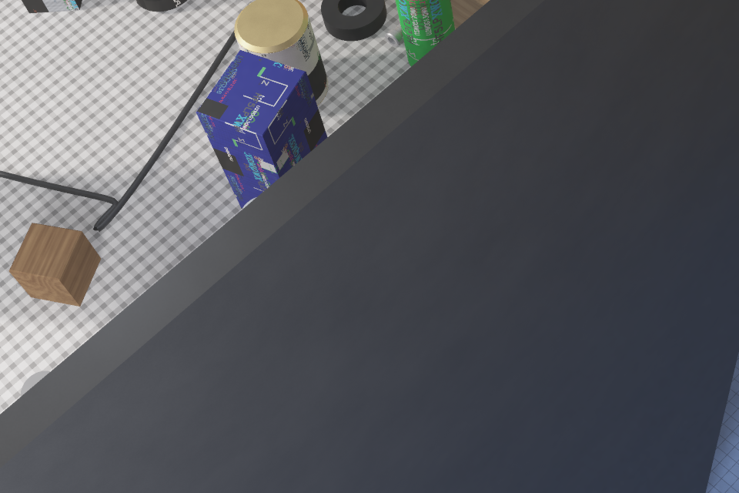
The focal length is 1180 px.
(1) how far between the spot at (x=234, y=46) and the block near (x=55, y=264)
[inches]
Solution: 12.9 in
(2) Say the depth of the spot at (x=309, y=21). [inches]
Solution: 45.2 in
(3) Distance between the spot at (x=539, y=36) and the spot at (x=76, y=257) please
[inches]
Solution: 26.4 in
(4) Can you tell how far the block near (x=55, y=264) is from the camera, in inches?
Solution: 43.6 in
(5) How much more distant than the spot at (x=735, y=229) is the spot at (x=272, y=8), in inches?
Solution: 6.3 in
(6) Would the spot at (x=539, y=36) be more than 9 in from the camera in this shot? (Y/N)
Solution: Y
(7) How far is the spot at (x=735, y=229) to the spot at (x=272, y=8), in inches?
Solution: 19.1 in
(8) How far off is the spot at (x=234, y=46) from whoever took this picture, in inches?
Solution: 50.6 in
